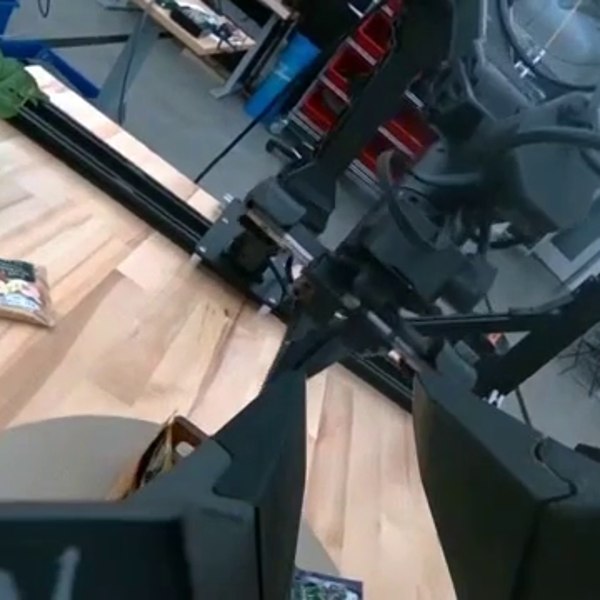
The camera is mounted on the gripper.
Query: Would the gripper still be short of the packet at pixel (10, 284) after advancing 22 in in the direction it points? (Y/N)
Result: N
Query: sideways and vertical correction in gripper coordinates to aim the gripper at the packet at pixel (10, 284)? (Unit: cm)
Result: left by 26.7 cm, down by 8.3 cm
